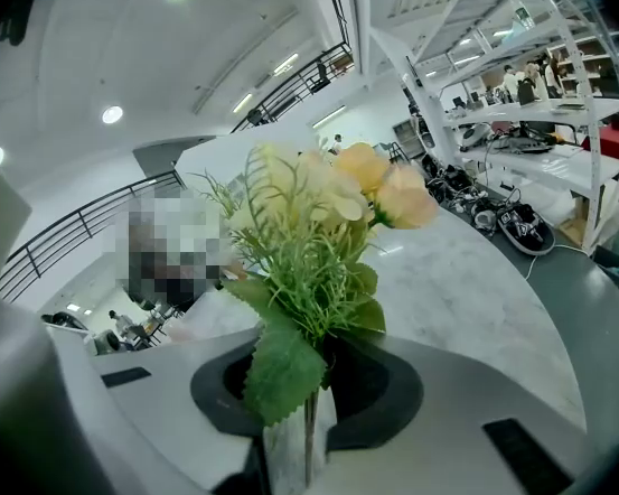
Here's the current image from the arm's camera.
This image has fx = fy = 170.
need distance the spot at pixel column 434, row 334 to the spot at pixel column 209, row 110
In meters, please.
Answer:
Approximately 8.098 m
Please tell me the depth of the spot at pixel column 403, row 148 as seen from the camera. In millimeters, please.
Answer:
Approximately 3904 mm
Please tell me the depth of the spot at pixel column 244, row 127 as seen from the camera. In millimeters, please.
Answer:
Approximately 4551 mm
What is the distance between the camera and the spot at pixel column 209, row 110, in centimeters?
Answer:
Approximately 479.4 cm
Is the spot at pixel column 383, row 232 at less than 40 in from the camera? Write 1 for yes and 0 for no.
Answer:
1
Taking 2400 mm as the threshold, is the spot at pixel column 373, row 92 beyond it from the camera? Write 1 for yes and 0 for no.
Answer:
1
